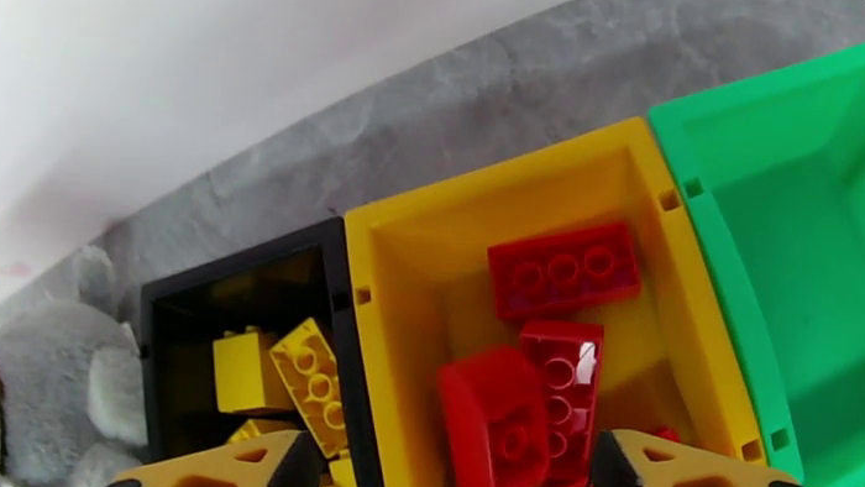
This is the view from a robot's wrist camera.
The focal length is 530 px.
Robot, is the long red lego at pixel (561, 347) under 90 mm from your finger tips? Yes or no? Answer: no
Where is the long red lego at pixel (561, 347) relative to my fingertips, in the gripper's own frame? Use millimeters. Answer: right by 42, then down by 55, then forward by 88
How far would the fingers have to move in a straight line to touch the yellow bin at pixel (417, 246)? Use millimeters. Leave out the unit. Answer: 128
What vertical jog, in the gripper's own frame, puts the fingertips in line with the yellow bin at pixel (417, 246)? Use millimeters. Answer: down by 31
